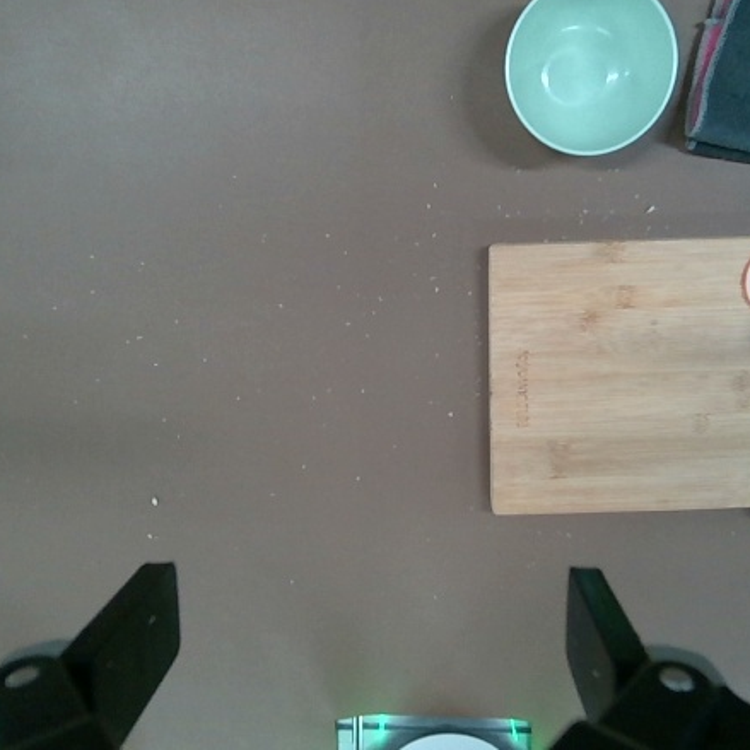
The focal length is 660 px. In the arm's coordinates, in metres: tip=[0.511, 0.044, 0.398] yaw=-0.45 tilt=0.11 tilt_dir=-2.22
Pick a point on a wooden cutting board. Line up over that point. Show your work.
Wooden cutting board: at (629, 344)
Going straight down, the gripper lands at: (415, 307)
Error right in the picture ≈ 0.177 m
Error up in the picture ≈ -0.030 m
Picture right, in the arm's axes = (cos(yaw), sin(yaw)) = (cos(-0.45), sin(-0.45)) = (0.900, -0.435)
Picture up, in the arm's axes = (-sin(yaw), cos(yaw)) = (0.435, 0.900)
Move = error right × picture right + error up × picture up = 0.177 × (0.900, -0.435) + (-0.030) × (0.435, 0.900) = (0.146, -0.104) m
Goal = tip + move = (0.511, 0.044) + (0.146, -0.104) = (0.657, -0.060) m
Length of the move = √(0.146² + (-0.104)²) = 0.179 m
Lined up before moving (within 0.02 m)? 0.179 ≥ 0.02, so no
